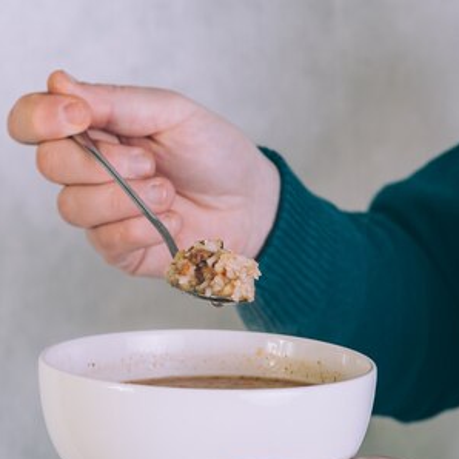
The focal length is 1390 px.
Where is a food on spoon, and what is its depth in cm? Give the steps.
Location: (213, 271)
Endpoints: (168, 265), (254, 281)
Apparent size = √((254 − 168)² + (281 − 265)²) = 87 px
Real size ≈ 4.0 cm
Depth = focal length × real size ÷ apparent size = 1390 × 4.0 ÷ 87 = 63.9 cm
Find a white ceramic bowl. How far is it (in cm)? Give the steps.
Location: (199, 425)
Endpoints: (48, 432), (371, 404)
Apparent size = √((371 − 48)² + (432 − 404)²) = 324 px
Real size ≈ 12.7 cm
Depth = focal length × real size ÷ apparent size = 1390 × 12.7 ÷ 324 = 54.5 cm
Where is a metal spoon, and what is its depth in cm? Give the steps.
Location: (142, 208)
Endpoints: (80, 133), (221, 305)
Apparent size = √((221 − 80)² + (305 − 133)²) = 222 px
Real size ≈ 10.9 cm
Depth = focal length × real size ÷ apparent size = 1390 × 10.9 ÷ 222 = 68.2 cm
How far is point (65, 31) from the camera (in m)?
0.852
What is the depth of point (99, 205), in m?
0.704
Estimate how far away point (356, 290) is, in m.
0.800
